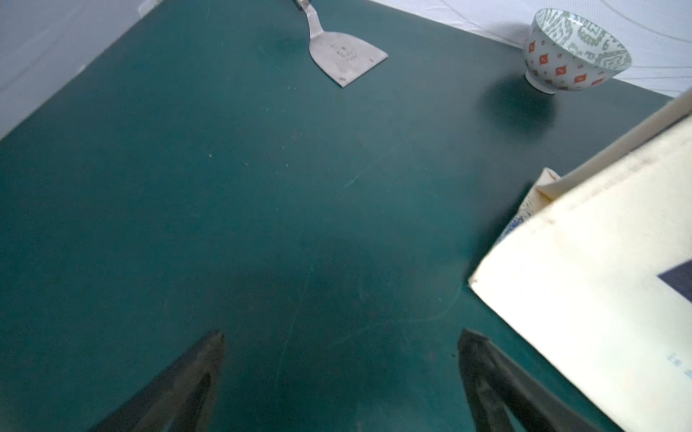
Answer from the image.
### Depth reading at the spot at <461, 321>? Reply in plain English.
The camera is 16.4 cm from the spot at <461, 321>.

### Checking: how far is the spot at <502, 388> from my camera right now? Reply in plain English.
Its depth is about 7.2 cm.

### So how far away from us is the spot at <482, 391> in this picture? Reply in plain English.
Roughly 8.5 cm from the viewpoint.

### Guess how far the spot at <411, 76> is from the lens. Reply in plain English.
That's 28.7 cm.

### The spot at <78, 396> is how far from the camera? Reply in plain English.
About 11.9 cm.

